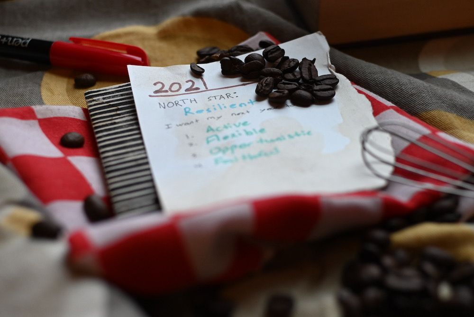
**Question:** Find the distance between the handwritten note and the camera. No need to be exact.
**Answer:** roughly 0.27 m

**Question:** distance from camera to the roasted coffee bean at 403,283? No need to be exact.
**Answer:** roughly 0.23 m

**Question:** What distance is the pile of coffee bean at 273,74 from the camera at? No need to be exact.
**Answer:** roughly 0.30 m

